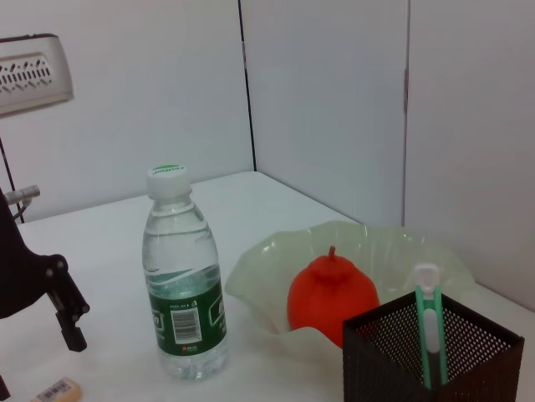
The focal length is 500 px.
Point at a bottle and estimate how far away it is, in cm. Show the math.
Location: (180, 267)
Endpoints: (168, 165), (195, 380)
Span in pixels = √((195 − 168)² + (380 − 165)²) = 217 px
True span ≈ 18.1 cm
Depth = focal length × true span ÷ span in pixels = 500 × 18.1 ÷ 217 = 41.7 cm
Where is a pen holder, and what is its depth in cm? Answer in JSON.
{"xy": [383, 370], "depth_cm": 27.5}
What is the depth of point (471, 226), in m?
0.523
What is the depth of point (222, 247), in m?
0.655
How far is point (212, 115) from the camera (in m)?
0.888
